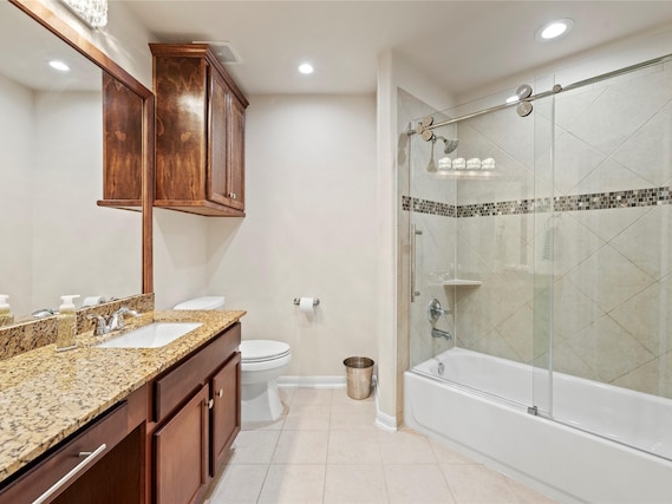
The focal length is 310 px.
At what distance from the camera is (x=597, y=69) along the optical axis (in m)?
1.99

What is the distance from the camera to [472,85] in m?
2.51

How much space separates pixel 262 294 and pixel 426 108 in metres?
2.04

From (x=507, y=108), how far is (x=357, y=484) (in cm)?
234

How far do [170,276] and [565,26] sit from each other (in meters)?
2.94

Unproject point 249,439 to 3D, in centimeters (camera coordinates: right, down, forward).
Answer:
(-55, 120, 200)

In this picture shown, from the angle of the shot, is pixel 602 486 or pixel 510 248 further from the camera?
pixel 510 248

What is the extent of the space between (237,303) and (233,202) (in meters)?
0.91

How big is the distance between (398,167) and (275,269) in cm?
137

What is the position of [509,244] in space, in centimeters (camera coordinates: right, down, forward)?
(125, -5, 219)

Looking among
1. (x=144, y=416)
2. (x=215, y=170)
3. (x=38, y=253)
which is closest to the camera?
(x=144, y=416)

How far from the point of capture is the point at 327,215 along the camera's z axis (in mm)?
2742

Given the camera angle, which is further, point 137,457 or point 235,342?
point 235,342

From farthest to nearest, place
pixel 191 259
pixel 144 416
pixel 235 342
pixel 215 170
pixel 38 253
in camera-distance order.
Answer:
pixel 191 259 → pixel 215 170 → pixel 235 342 → pixel 38 253 → pixel 144 416

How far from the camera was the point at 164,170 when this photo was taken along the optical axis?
197 centimetres

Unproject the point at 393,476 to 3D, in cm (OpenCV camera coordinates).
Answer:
(31, 121, 166)

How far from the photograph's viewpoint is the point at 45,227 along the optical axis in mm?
1274

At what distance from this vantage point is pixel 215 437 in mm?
1507

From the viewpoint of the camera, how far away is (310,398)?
2.56m

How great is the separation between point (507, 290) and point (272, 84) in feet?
8.05

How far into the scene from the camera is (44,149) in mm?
1262

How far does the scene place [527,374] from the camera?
2090 mm

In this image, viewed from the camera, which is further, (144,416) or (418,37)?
(418,37)
